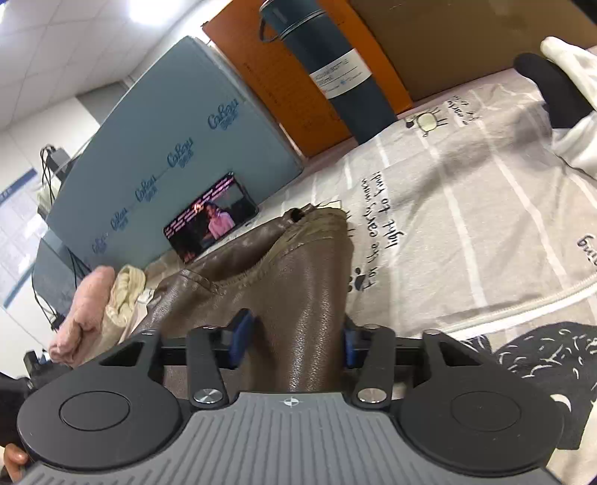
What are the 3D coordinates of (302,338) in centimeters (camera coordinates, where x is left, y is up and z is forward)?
(-0.3, -3.3, 9.9)

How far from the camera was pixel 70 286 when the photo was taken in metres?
0.560

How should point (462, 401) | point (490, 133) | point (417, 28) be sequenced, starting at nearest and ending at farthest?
1. point (462, 401)
2. point (490, 133)
3. point (417, 28)

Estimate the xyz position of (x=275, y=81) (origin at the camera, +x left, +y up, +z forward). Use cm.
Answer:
(2.7, 24.2, 35.0)

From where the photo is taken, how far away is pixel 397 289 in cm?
14.3

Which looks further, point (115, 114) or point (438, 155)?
point (115, 114)

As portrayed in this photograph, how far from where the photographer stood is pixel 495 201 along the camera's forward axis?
13.6cm

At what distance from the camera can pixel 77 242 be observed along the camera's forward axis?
0.440 m

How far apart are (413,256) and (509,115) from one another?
14.5 cm

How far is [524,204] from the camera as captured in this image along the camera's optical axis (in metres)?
0.119

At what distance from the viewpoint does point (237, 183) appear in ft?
1.270

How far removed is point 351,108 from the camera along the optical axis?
292mm

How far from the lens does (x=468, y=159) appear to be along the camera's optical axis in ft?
0.532

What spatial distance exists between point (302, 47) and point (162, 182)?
281mm

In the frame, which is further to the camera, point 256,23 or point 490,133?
point 256,23

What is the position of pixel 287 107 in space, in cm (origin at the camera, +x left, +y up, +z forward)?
(1.0, 21.1, 37.7)

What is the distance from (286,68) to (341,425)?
40.5 centimetres

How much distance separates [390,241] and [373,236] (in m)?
0.014

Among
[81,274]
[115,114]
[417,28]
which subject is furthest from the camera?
[81,274]

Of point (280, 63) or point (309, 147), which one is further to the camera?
point (309, 147)

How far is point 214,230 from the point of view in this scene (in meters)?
0.409

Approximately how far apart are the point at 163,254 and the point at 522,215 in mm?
500

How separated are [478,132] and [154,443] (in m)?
0.237
